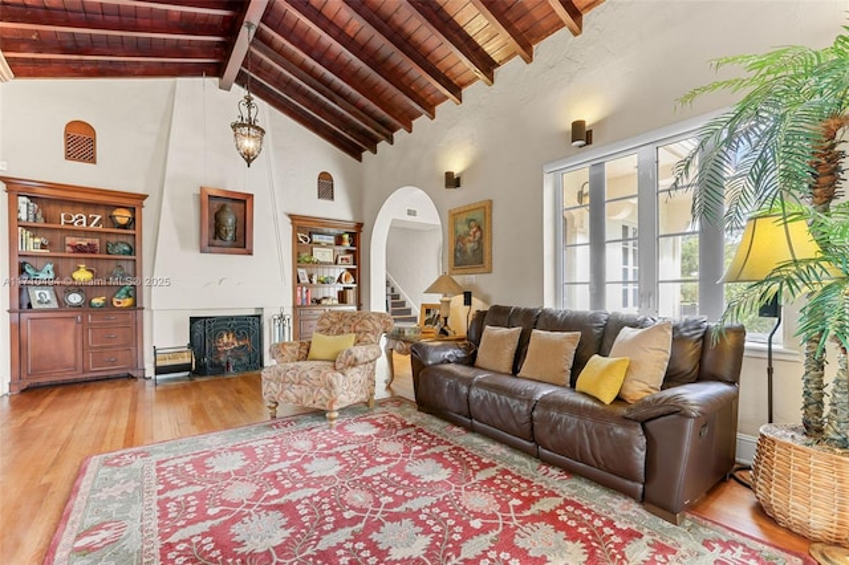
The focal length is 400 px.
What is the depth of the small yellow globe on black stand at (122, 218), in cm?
517.6
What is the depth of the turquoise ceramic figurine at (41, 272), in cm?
469.5
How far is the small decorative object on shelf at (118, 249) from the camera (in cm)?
517.6
